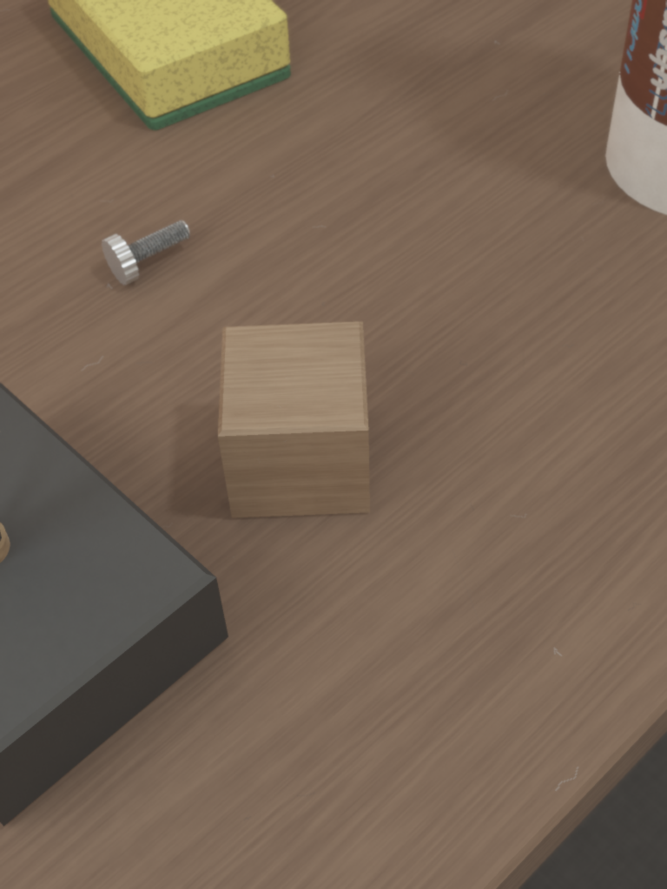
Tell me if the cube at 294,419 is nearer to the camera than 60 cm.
Yes
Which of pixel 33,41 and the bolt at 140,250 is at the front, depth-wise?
The bolt at 140,250
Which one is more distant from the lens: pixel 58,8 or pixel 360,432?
Pixel 58,8
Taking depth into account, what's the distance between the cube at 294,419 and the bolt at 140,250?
13.5 cm
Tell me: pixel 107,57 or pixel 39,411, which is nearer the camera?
Pixel 39,411
